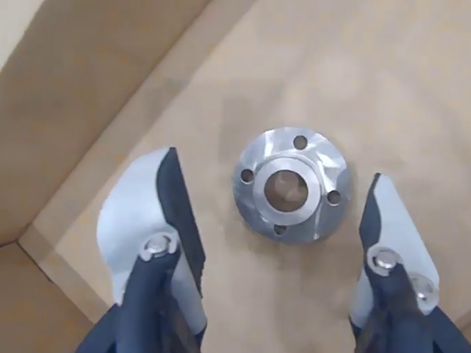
1. Could you estimate how far the round metal flange @ (293,192) is from the camera?
The depth is 15.2 centimetres.
2. Hey, how wide's the round metal flange @ (293,192)?
5.4 centimetres wide.
